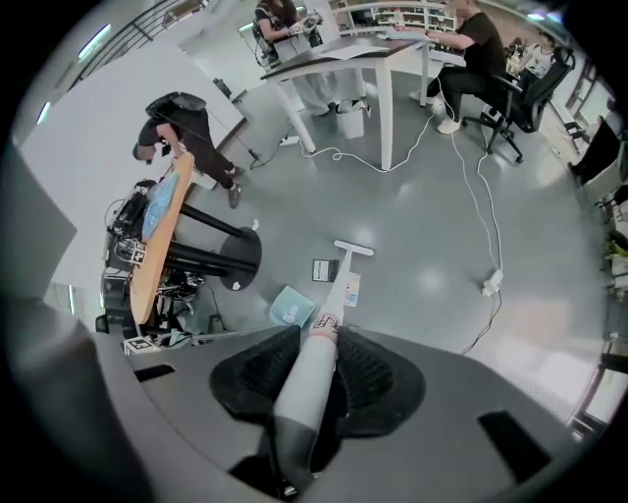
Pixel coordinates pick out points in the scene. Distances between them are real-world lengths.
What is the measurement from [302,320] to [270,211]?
933 millimetres

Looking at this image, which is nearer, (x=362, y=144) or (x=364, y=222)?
(x=364, y=222)

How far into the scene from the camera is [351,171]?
1.069m

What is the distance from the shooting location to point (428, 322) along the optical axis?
2.230 ft

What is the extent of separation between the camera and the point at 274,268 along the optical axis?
1109mm

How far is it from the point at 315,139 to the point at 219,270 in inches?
62.88

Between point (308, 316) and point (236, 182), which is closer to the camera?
point (308, 316)

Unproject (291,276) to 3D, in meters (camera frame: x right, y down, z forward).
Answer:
(-0.173, 0.173, 1.041)

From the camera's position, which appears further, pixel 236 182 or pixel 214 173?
pixel 236 182

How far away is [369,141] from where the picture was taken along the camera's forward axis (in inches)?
42.65

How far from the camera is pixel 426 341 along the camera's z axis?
658 mm

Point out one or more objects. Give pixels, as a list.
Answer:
- broom handle (311, 369)

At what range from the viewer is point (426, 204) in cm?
82.2

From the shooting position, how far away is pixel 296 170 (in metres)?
1.276

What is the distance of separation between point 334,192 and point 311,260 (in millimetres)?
548

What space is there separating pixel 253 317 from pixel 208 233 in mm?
1190

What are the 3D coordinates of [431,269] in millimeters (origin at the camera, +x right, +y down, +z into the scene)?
(671, 101, 739)

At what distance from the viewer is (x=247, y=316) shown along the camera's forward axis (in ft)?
3.609
